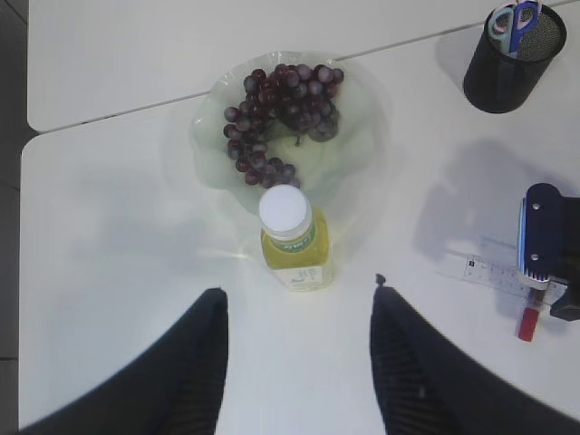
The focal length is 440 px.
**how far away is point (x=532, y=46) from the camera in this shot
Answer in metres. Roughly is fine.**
0.51 m

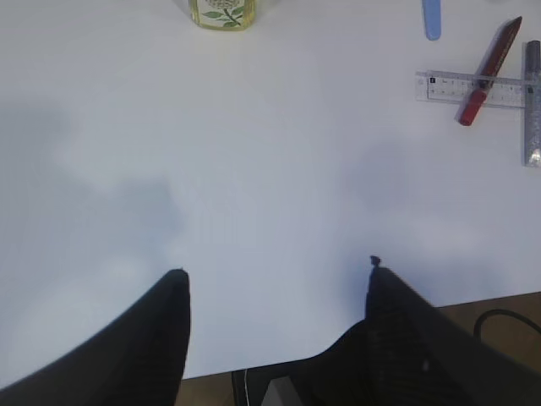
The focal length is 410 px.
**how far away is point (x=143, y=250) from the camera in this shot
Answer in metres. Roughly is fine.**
0.35 m

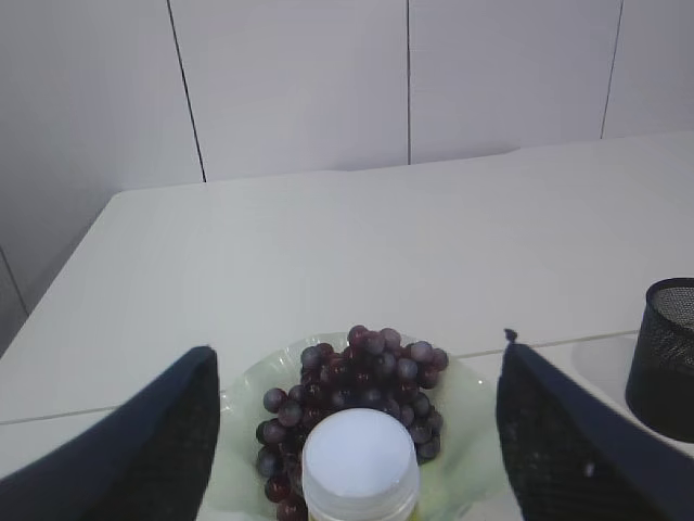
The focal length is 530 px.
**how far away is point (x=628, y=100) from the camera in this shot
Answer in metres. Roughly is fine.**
1.04 m

